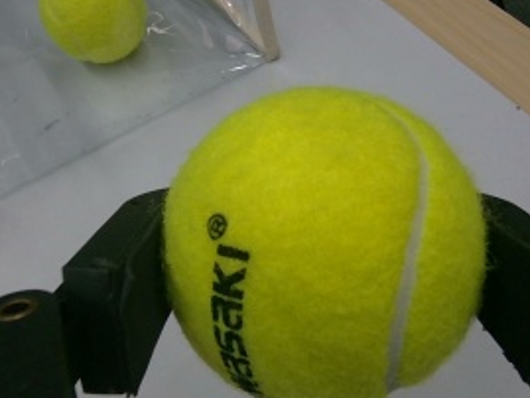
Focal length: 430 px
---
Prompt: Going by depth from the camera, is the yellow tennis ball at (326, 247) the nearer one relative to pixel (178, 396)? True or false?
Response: true

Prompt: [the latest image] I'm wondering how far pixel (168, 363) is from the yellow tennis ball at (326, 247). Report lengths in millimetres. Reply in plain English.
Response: About 179 millimetres.

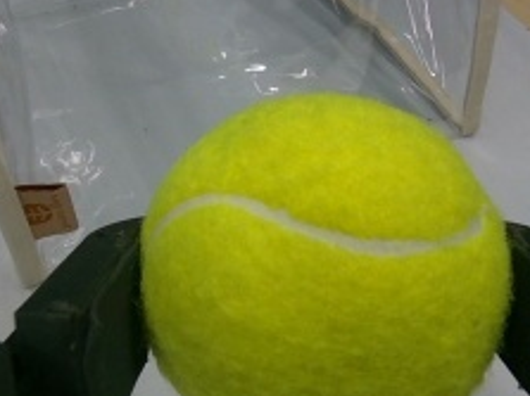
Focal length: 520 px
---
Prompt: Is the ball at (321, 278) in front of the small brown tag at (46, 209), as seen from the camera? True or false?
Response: true

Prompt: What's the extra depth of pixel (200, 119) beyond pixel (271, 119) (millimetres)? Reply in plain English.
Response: Around 213 millimetres, I think.

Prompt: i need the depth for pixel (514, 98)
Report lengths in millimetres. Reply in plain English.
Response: Approximately 319 millimetres.

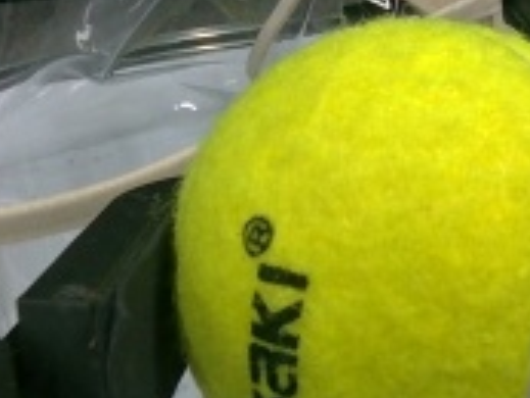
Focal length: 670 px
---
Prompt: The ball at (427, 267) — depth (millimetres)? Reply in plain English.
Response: 62 millimetres, roughly.

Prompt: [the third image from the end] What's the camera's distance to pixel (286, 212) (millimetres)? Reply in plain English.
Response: 66 millimetres.

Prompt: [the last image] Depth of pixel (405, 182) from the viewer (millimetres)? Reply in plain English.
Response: Looks like 64 millimetres.

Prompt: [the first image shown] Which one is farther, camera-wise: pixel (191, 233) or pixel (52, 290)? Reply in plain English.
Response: Probably pixel (52, 290).

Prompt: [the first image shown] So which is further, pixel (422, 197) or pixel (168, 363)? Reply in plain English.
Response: The farther one is pixel (168, 363).

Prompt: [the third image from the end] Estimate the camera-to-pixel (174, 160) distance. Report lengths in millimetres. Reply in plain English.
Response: It's 272 millimetres away.

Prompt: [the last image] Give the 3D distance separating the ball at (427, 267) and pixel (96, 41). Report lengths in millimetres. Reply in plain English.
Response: I get 310 millimetres.

